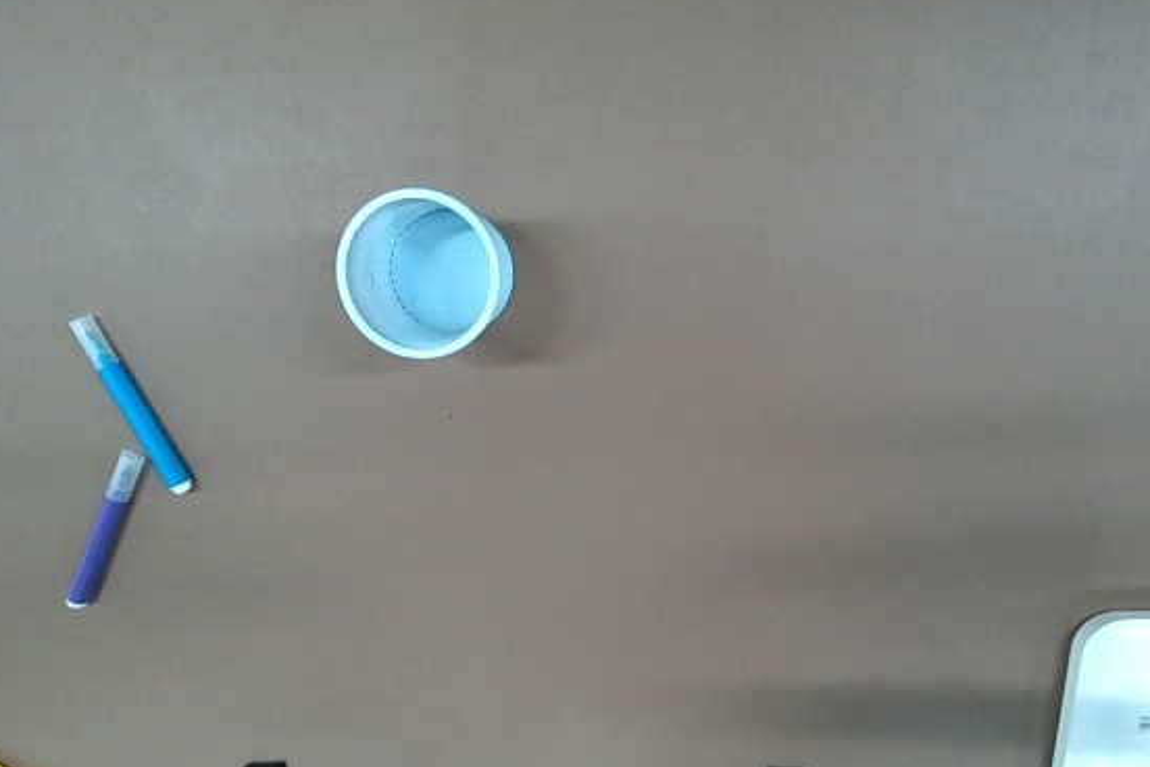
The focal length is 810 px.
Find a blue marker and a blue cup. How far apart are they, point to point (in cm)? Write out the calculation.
Blue marker: at (88, 332), depth ≈ 54.0 cm
Blue cup: at (421, 261), depth ≈ 52.0 cm
Offset across the image ≈ 23.4 cm
Depth offset = 54.0 - 52.0 = 2.0 cm
Distance = √(offset across the image² + depth offset²) = √(23.4² + 2.0²) = 23.5 cm
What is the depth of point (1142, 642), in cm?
57.0
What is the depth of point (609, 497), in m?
0.567
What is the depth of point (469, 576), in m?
0.588
